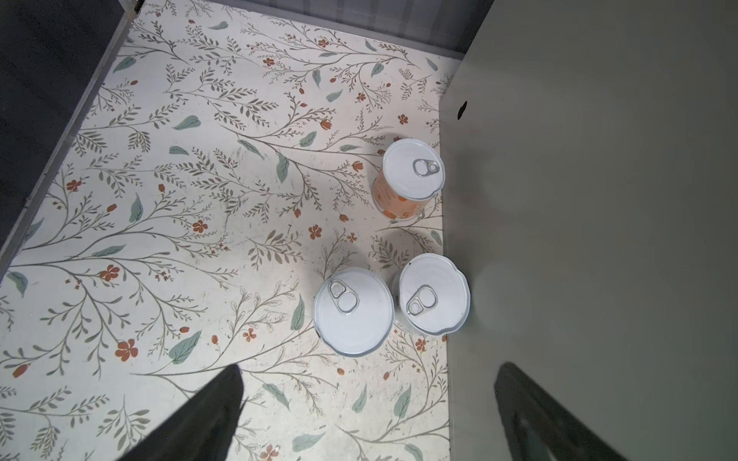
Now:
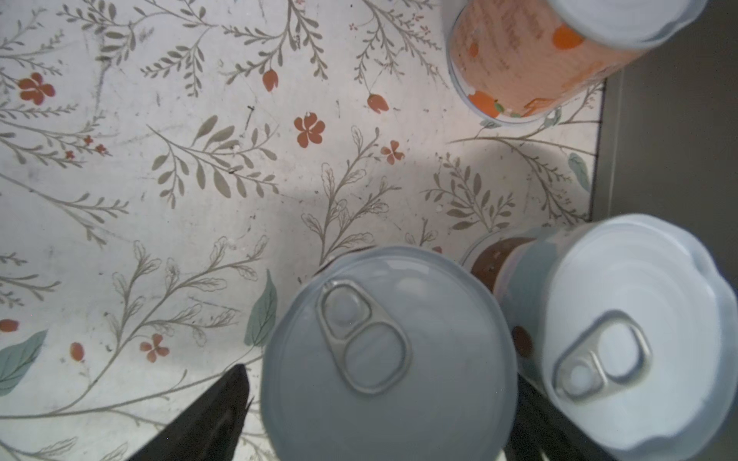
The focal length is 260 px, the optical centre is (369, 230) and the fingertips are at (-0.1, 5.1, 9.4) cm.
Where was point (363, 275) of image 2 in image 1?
[342, 277]
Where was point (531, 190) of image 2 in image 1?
[416, 248]
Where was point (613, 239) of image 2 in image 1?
[423, 262]
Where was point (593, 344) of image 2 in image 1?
[418, 296]
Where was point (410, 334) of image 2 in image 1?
[358, 294]
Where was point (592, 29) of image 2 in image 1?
[408, 196]
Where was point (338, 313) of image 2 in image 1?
[335, 289]
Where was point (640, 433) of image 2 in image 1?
[440, 326]
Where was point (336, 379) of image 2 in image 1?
[336, 310]
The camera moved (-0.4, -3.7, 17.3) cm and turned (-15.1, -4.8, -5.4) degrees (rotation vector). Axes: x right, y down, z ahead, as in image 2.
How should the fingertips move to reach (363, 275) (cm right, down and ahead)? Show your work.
Match in image 1: (342, 277)
Lens distortion: small, but non-square pixels can throw off triangulation
Depth by eye ≈ 7.7 cm
Right of the camera = (x − centre x) × depth / focal length = (363 − 369) × 7.7 / 260 = -0.2 cm
Down from the camera = (y − centre y) × depth / focal length = (275 − 230) × 7.7 / 260 = 1.3 cm
From the fingertips = (right, down, depth) − fingertips = (-0.2, 1.3, 7.7) − (-0.1, 5.1, 9.4) = (-0.1, -3.8, -1.7) cm
Between the fingers? no
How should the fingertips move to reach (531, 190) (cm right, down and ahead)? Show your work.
Match in image 1: (416, 248)
Lens distortion: small
Corrected for the turn = (416, 248) rotated by (15.1, 4.8, 5.4) degrees = (441, 184)
Shift in x = 441 − 531 = -90 px
Pixels from centre = 441 − 369 = 72 px
Depth = (focal length × move right − pixels from centre × move ahead) / shift = (260 × (-0.4) − 72 × 17.3) / (-90) = (-104 − 1245.6) / (-90) = -1349.6 / (-90) = 15.0 cm
Right of the camera = (x − centre x) × depth / focal length = (531 − 369) × 15.0 / 260 = 9.3 cm
Down from the camera = (y − centre y) × depth / focal length = (190 − 230) × 15.0 / 260 = -2.3 cm
From the fingertips = (right, down, depth) − fingertips = (9.3, -2.3, 15.0) − (-0.1, 5.1, 9.4) = (9.4, -7.4, 5.6) cm
Between the fingers? no
